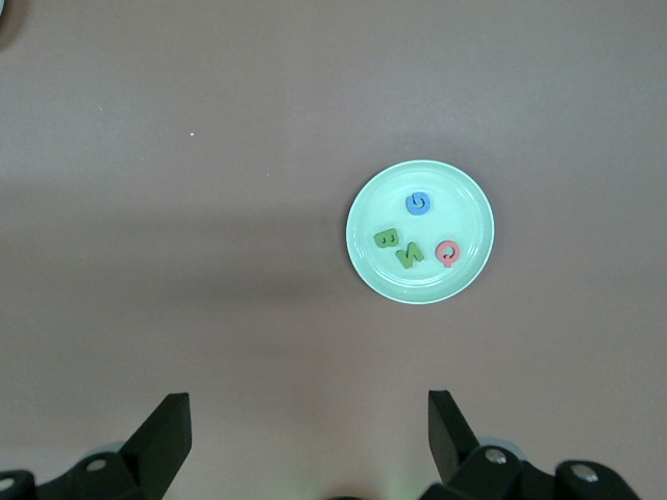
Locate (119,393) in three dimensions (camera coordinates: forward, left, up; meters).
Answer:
(0.660, 0.357, -0.234)

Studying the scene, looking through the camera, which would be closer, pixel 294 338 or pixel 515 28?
pixel 515 28

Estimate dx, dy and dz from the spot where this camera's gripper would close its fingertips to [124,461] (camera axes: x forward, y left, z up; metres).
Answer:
(-0.054, 0.047, 0.002)

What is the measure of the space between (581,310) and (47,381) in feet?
2.777

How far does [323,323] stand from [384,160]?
0.830 feet

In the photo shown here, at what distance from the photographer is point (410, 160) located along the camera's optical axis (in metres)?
0.546

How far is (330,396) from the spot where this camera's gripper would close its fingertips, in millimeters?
498

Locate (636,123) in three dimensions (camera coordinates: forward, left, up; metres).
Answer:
(0.514, -0.386, 0.165)

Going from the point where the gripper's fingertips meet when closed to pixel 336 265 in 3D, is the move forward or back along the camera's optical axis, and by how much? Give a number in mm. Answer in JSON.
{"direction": "forward", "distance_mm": 422}

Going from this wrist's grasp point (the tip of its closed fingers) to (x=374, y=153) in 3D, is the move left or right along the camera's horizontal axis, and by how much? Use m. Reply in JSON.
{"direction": "right", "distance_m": 0.063}

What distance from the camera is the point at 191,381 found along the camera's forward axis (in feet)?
2.117

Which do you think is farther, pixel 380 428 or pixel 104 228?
pixel 380 428

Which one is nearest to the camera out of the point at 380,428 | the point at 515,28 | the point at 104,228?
the point at 515,28

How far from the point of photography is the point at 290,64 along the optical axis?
0.528 metres

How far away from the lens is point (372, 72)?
0.523 m

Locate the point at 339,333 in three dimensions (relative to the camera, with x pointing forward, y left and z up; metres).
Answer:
(0.609, -0.005, -0.124)

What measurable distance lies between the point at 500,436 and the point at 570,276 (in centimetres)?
27.2

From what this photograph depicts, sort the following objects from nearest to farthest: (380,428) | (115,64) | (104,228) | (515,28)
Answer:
(515,28) → (115,64) → (104,228) → (380,428)

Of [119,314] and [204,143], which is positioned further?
[119,314]

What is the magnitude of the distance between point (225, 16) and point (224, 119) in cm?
12.9

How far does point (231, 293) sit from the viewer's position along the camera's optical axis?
0.607 meters

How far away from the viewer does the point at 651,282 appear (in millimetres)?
558

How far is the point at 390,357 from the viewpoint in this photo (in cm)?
61.1

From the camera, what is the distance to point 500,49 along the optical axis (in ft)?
1.660

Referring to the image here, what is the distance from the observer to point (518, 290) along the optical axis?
574 mm

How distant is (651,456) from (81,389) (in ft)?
2.994

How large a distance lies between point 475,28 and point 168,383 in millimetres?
682
